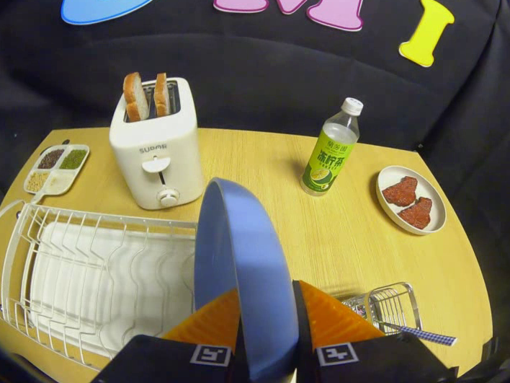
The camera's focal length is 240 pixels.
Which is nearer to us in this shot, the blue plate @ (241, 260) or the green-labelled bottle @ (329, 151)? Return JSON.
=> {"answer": "blue plate"}
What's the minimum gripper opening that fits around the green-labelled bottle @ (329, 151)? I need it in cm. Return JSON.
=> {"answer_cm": 5.8}
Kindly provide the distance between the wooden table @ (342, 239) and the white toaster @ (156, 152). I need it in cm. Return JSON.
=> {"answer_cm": 32.0}
